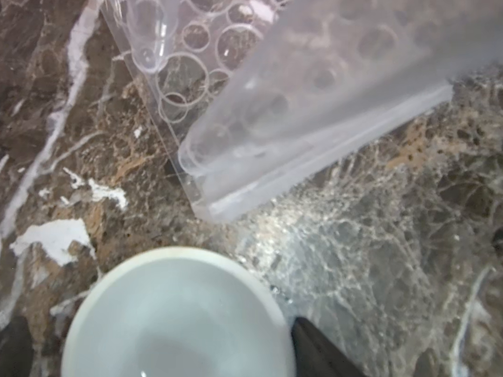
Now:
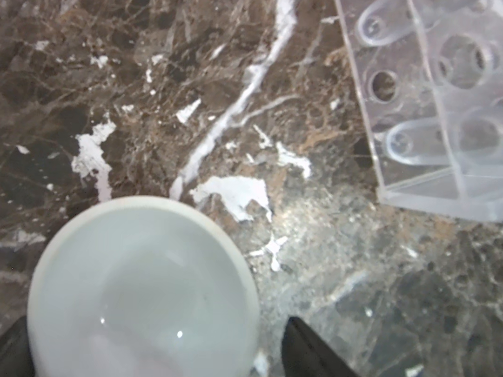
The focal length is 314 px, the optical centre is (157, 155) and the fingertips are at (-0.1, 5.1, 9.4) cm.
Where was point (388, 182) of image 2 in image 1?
[199, 195]
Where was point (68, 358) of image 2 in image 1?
out of view
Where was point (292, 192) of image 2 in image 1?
[111, 225]
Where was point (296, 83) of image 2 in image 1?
[97, 121]
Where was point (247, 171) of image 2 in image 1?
[64, 214]
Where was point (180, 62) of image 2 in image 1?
out of view
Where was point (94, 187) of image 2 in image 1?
out of view
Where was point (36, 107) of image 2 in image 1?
out of view
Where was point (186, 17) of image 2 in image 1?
out of view
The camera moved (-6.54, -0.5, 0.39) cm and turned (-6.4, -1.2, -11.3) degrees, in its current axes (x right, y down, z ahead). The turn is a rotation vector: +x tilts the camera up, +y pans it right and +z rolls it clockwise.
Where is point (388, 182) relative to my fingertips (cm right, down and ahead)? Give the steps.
Same point in image 1: (199, 195)
Lens distortion: small
With the camera's turn undone = (199, 195) rotated by (6.4, 1.2, 11.3) degrees = (200, 168)
Shift in x = 200 - 388 = -188 px
Pixels from centre = 200 - 157 = 43 px
Depth = (focal length * move right - pixels from centre * move ahead) / shift = (314 * (-6.54) - 43 * 0.39) / (-188) = (-2053.56 - 16.77) / (-188) = -2070.33 / (-188) = 11.0 cm
Right of the camera = (x - centre x) * depth / focal length = (388 - 157) * 11.0 / 314 = 8.1 cm
Down from the camera = (y - centre y) * depth / focal length = (182 - 155) * 11.0 / 314 = 0.9 cm
From the fingertips = (right, down, depth) - fingertips = (8.1, 0.9, 11.0) - (-0.1, 5.1, 9.4) = (8.2, -4.2, 1.6) cm
Would closing now pinch that exact spot? no
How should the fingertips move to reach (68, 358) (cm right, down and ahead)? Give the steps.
Same point in image 1: out of view, so can't triangulate
Depth by eye ≈ 8.7 cm
Right of the camera ≈ -2.4 cm
Down from the camera ≈ 5.3 cm
From the fingertips = (right, down, depth) - fingertips = (-2.4, 5.3, 8.7) - (-0.1, 5.1, 9.4) = (-2.3, 0.2, -0.7) cm
Would closing now pinch that exact spot? maybe
